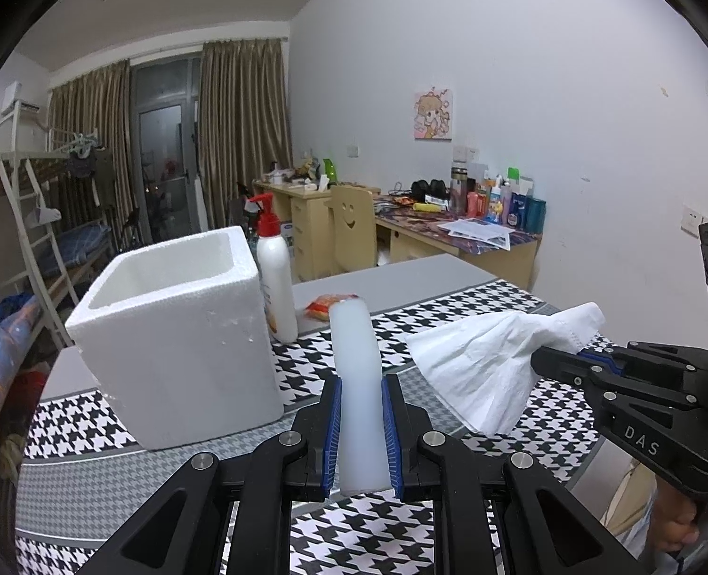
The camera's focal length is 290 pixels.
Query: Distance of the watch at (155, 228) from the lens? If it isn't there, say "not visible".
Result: not visible
Query: Determine the additional camera distance of the surface at (372, 164) over the tissue at (490, 356). If it isn't there, say "not visible".
Result: 1861 mm.
Query: Determine the distance from the surface at (224, 171) to the open white foam box at (179, 337). If it isn't there, say "not visible".
Result: It comes to 3600 mm.
Query: Depth estimate for the long white foam strip, please. If it isn't there, say "not visible".
Result: That's 129 mm.
